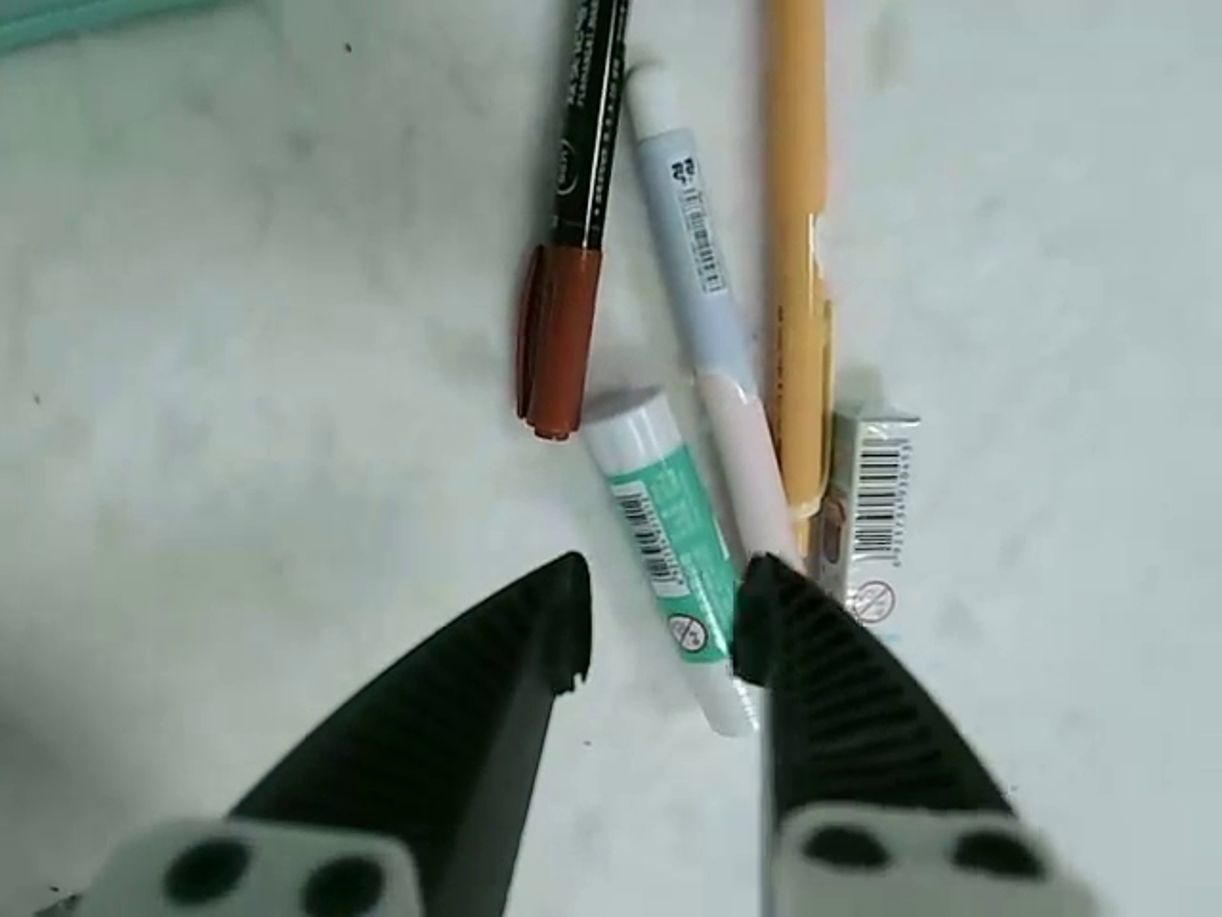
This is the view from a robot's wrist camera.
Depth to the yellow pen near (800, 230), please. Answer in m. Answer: 0.19 m
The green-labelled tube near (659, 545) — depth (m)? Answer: 0.19 m
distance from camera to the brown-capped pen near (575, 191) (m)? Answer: 0.18 m
